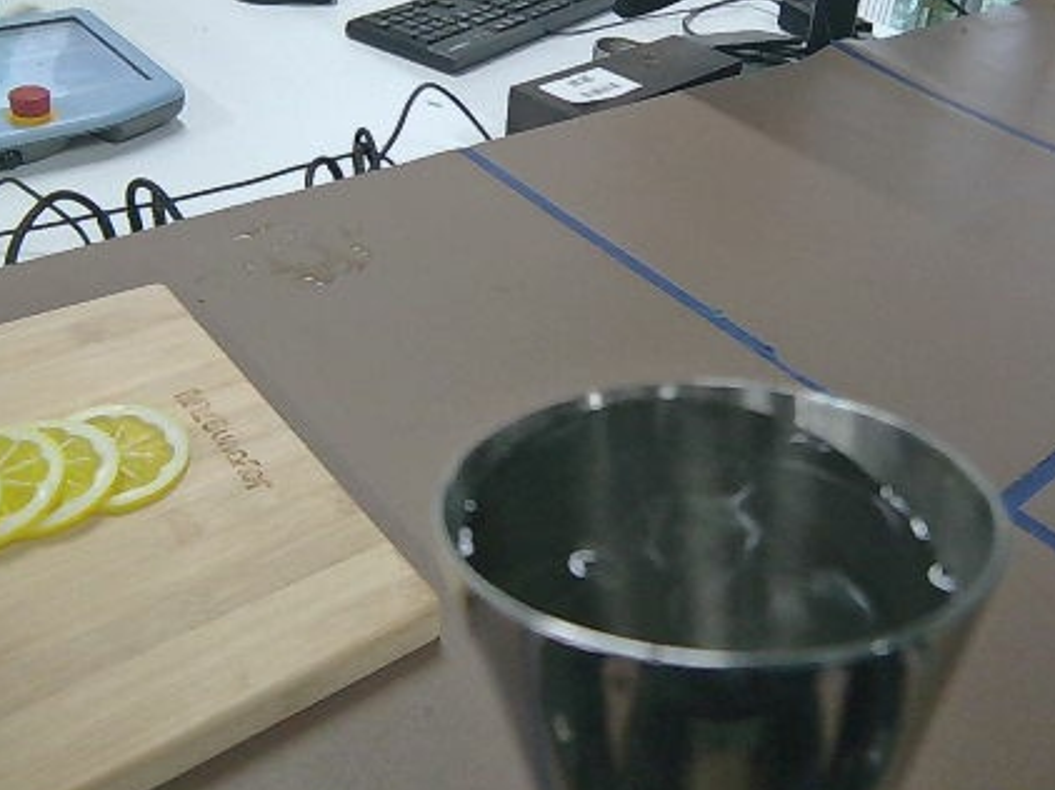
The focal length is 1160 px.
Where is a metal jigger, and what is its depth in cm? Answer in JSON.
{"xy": [726, 583], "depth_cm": 12.7}
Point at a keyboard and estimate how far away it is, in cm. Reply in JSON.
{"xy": [503, 8], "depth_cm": 124.7}
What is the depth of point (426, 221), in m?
0.663
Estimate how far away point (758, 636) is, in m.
0.124
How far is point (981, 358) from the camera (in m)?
0.609
